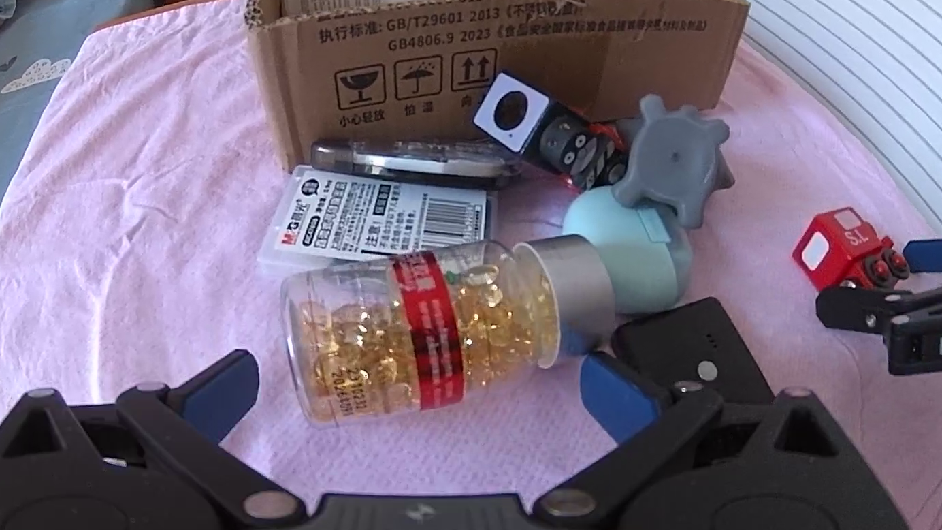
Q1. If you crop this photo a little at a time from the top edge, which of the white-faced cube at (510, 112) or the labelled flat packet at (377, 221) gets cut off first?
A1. the white-faced cube

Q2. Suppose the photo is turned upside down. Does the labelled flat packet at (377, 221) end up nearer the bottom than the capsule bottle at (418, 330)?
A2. yes

